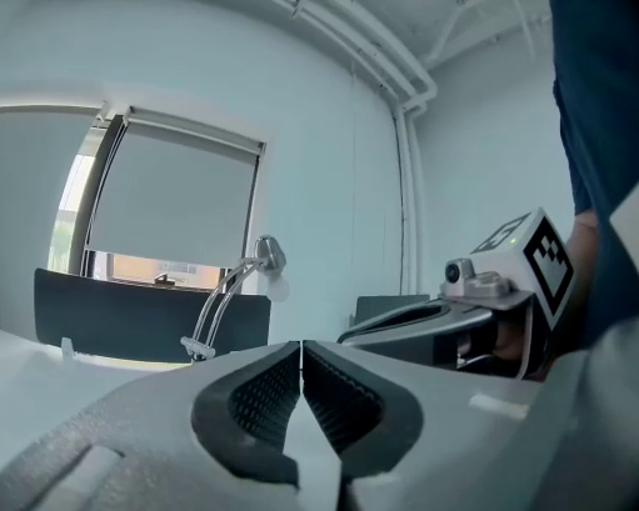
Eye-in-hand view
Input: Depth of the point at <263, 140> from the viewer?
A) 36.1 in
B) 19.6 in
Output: A
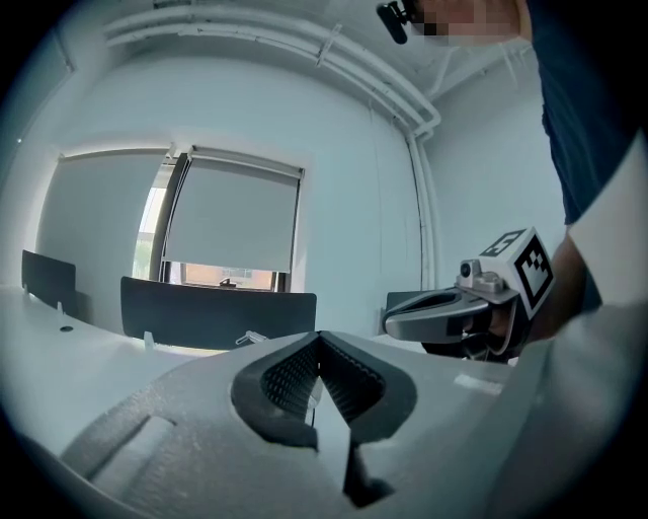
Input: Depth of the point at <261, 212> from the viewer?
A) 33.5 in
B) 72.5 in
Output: A
